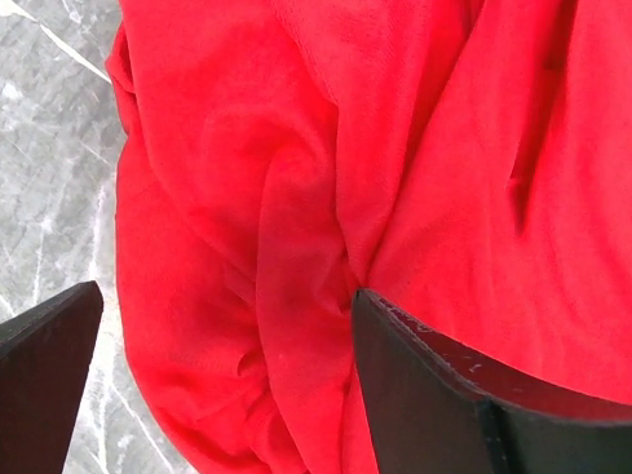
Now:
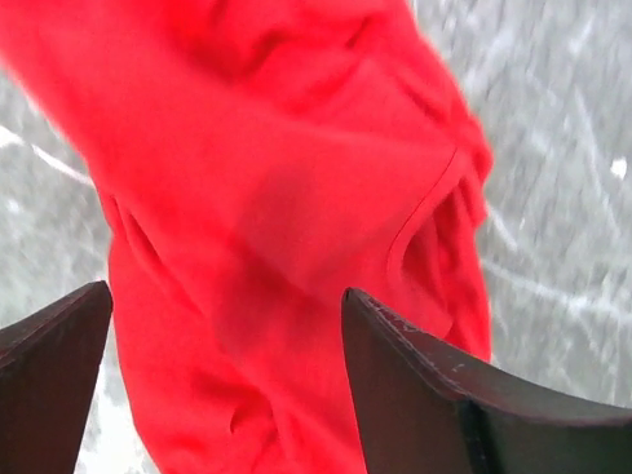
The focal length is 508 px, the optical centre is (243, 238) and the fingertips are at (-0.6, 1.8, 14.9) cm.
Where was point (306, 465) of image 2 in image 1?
[305, 420]
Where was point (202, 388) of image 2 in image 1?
[208, 322]
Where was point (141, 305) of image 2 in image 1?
[148, 221]
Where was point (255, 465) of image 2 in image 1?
[251, 411]
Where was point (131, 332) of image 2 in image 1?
[133, 248]
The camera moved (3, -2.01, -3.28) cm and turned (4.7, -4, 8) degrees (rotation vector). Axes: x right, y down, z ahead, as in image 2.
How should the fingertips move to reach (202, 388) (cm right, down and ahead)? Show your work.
In image 1: (208, 322)
Lens distortion: small
Corrected for the turn = (208, 322) rotated by (-4.7, 4, -8) degrees = (258, 367)
Shift in x = 258 - 202 = 56 px
Pixels from centre = 258 - 243 = 15 px
Depth = (focal length * move right - pixels from centre * move ahead) / shift = (508 * 3 - 15 * (-3.28)) / 56 = (1524 - (-49.2)) / 56 = 1573.2 / 56 = 28.1 cm
Right of the camera = (x - centre x) * depth / focal length = (202 - 243) * 28.1 / 508 = -2.3 cm
Down from the camera = (y - centre y) * depth / focal length = (388 - 238) * 28.1 / 508 = 8.3 cm
From the fingertips = (right, down, depth) - fingertips = (-2.3, 8.3, 28.1) - (-0.6, 1.8, 14.9) = (-1.7, 6.5, 13.2) cm
Between the fingers? no
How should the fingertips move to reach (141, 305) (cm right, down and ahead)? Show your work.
In image 1: (148, 221)
Lens distortion: small
Corrected for the turn = (148, 221) rotated by (-4.7, 4, -8) degrees = (186, 273)
Shift in x = 186 - 141 = 45 px
Pixels from centre = 186 - 243 = -57 px
Depth = (focal length * move right - pixels from centre * move ahead) / shift = (508 * 3 - (-57) * (-3.28)) / 45 = (1524 - 186.96) / 45 = 1337.04 / 45 = 29.7 cm
Right of the camera = (x - centre x) * depth / focal length = (141 - 243) * 29.7 / 508 = -6.0 cm
Down from the camera = (y - centre y) * depth / focal length = (305 - 238) * 29.7 / 508 = 3.9 cm
From the fingertips = (right, down, depth) - fingertips = (-6.0, 3.9, 29.7) - (-0.6, 1.8, 14.9) = (-5.4, 2.1, 14.8) cm
Between the fingers? no
